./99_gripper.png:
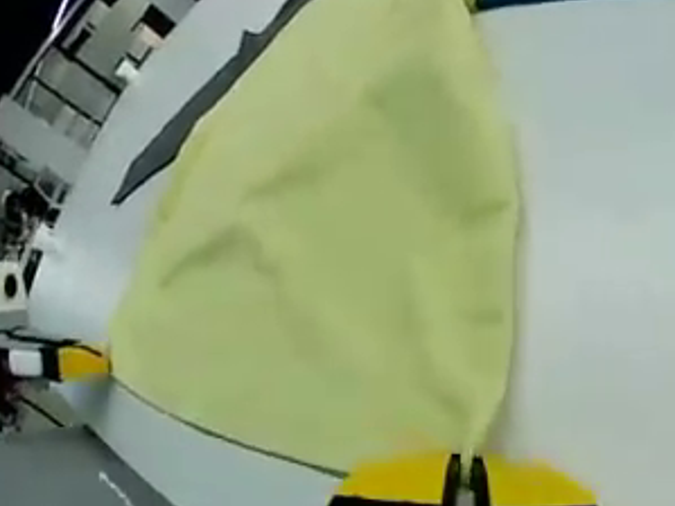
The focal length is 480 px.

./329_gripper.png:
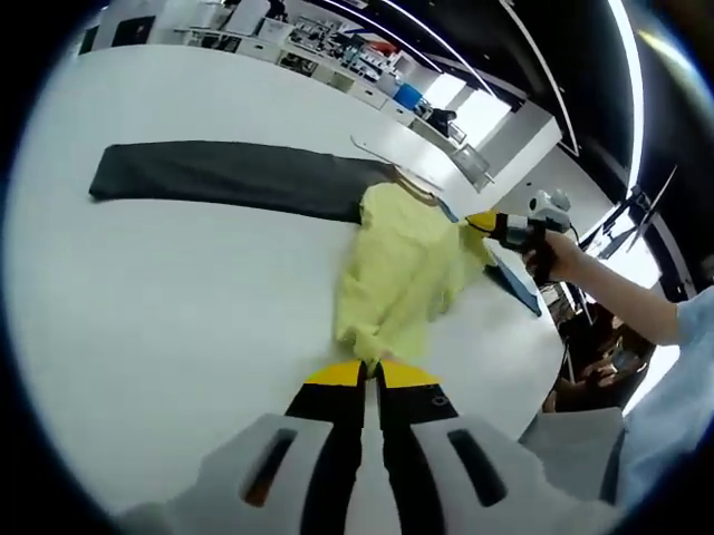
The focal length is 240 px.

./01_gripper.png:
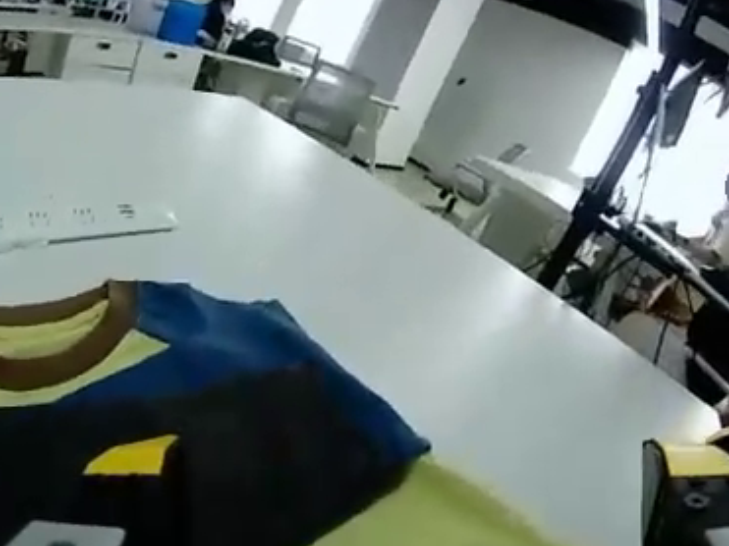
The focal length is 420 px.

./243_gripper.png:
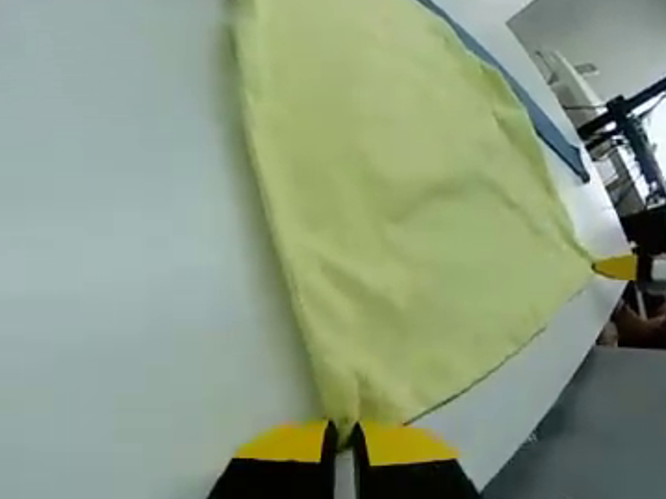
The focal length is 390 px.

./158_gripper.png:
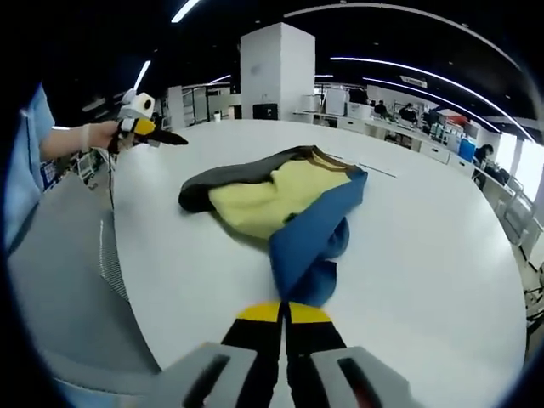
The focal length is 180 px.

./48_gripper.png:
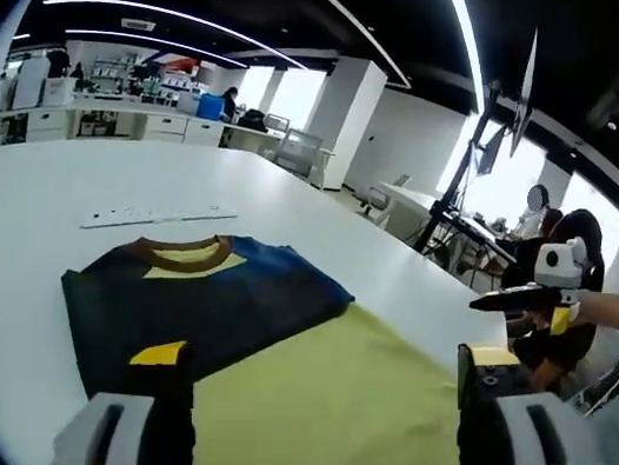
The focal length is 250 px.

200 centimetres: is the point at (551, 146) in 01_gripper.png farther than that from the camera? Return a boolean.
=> true
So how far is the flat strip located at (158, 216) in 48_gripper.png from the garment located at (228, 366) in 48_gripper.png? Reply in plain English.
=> I'd say 27.7 centimetres.
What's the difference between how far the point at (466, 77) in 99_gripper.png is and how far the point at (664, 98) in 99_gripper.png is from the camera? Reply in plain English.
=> Something like 5.6 centimetres.
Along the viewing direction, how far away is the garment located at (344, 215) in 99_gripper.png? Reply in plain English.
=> Around 21.0 centimetres.
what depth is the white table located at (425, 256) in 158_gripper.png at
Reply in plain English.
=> Somewhere near 18.3 centimetres.
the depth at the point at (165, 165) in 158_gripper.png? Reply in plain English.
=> Maybe 47.5 centimetres.
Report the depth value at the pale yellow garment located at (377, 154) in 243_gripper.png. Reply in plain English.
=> Around 19.6 centimetres.
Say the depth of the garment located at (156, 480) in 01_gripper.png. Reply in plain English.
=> Depth: 8.4 centimetres.
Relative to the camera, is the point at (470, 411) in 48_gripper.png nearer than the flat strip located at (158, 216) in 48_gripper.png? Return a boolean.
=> true
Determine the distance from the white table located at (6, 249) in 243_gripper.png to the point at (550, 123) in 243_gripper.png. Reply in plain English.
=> 64.9 centimetres or so.
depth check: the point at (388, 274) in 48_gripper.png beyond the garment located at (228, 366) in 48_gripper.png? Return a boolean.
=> true
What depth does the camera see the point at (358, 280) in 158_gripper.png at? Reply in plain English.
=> 16.6 centimetres.
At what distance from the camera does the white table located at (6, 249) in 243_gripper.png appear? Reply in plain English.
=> Roughly 8.2 centimetres.
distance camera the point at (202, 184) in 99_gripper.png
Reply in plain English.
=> Its depth is about 36.8 centimetres.
